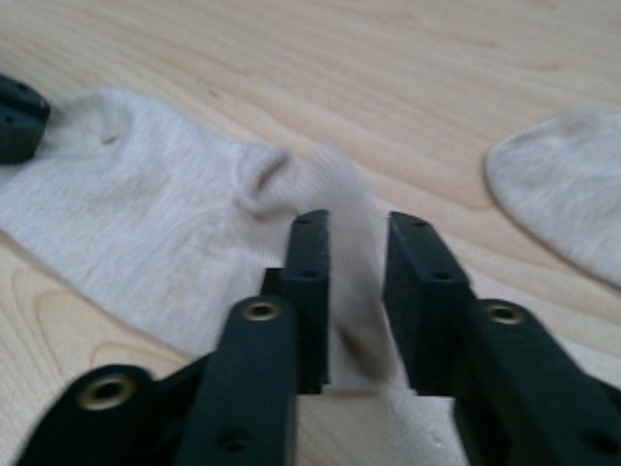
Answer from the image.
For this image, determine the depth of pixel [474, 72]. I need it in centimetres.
20cm

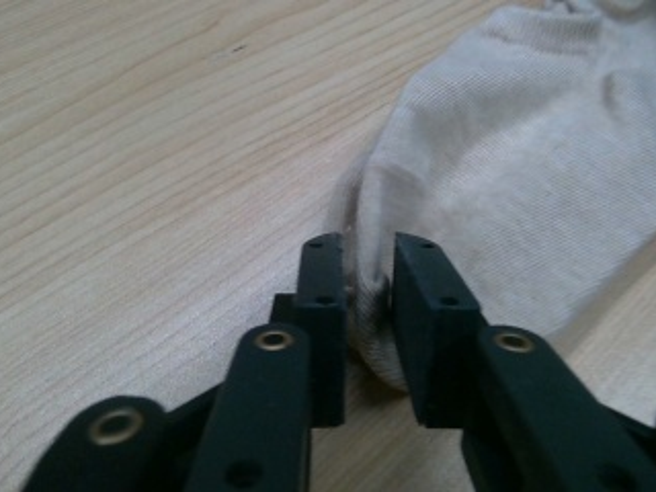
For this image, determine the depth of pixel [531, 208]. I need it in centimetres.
11cm

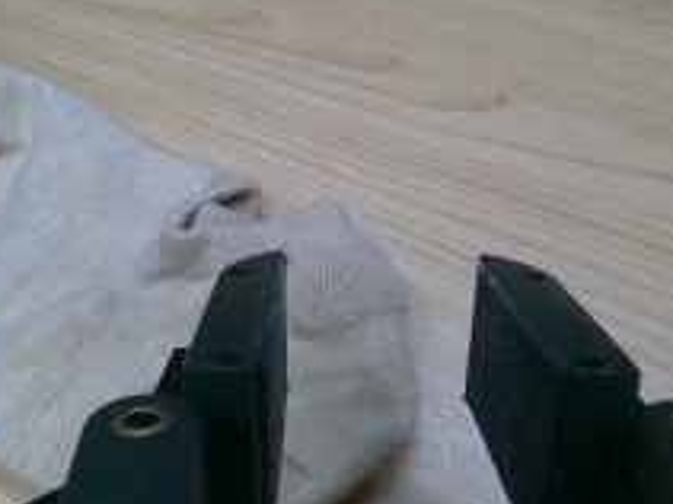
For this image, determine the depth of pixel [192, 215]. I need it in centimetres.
16cm

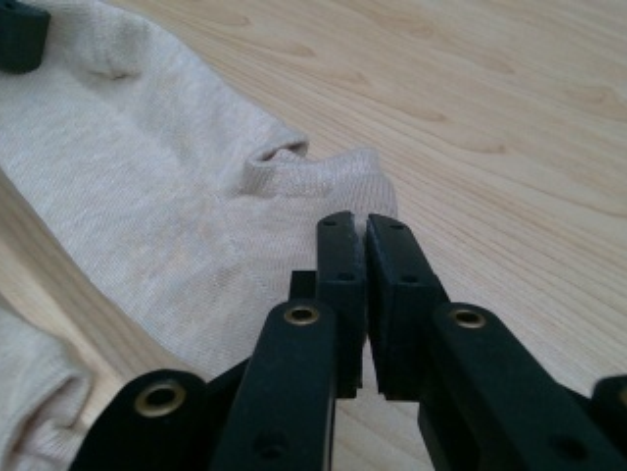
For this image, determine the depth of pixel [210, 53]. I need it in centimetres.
24cm

